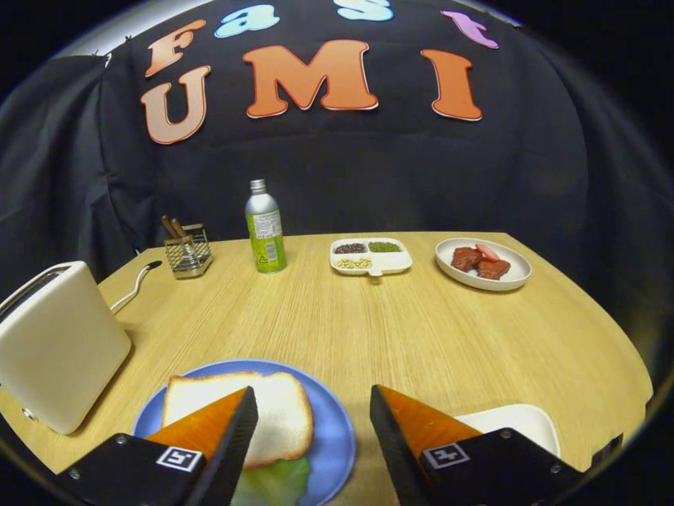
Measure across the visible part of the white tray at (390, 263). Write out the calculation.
Physical span ≈ 16.6 cm
Edge pixels: (330, 257), (410, 257)
Apparent span = 410 - 330 = 80 px
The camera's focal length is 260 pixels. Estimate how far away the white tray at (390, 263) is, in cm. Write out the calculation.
Depth = focal length × physical span / apparent span = 260 × 16.6 / 80 = 54.0 cm
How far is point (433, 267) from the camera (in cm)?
49.0
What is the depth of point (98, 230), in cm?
74.5
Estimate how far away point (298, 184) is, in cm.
72.1
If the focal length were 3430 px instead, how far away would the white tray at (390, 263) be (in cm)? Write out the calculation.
Depth = focal length × physical span / apparent span = 3430 × 16.6 / 80 = 711.7 cm
